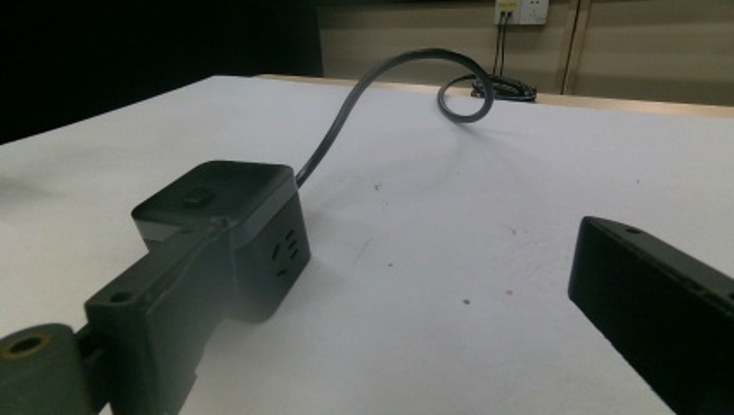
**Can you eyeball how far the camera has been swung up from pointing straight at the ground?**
57°

